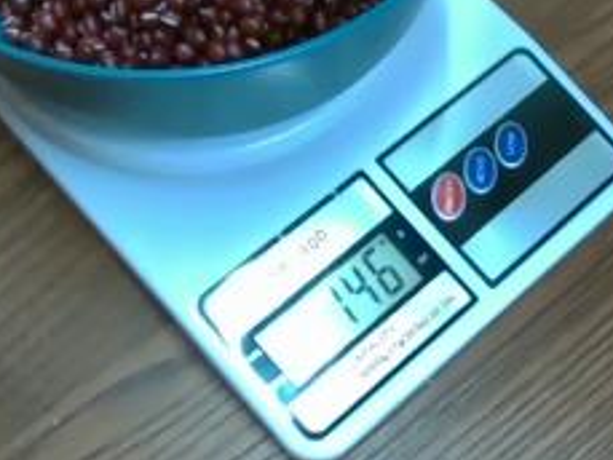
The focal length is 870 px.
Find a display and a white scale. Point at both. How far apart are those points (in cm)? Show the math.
Display: pixel (370, 282), depth ≈ 26.9 cm
White scale: pixel (338, 234), depth ≈ 27.1 cm
Gap in the image plane ≈ 1.8 cm
Depth gap = 27.1 − 26.9 = 0.2 cm
Distance = √(gap in the image plane² + depth gap²) = √(1.8² + 0.2²) = 1.8 cm
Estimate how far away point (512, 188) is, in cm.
28.3
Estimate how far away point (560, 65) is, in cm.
32.1
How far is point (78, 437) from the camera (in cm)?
26.4
